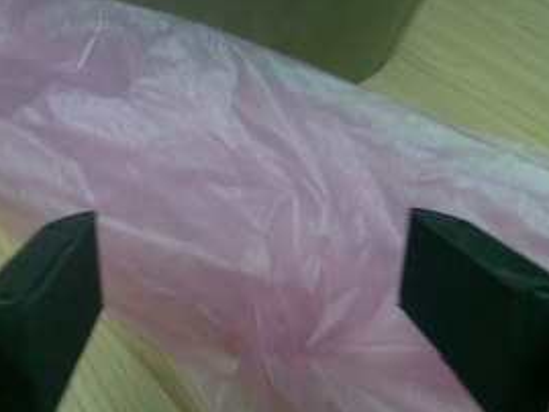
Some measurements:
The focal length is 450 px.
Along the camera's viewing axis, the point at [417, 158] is 177 millimeters out.
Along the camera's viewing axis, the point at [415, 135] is 184 millimeters out.
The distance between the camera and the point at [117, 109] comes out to 161 millimeters.
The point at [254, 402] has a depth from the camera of 100 millimeters.
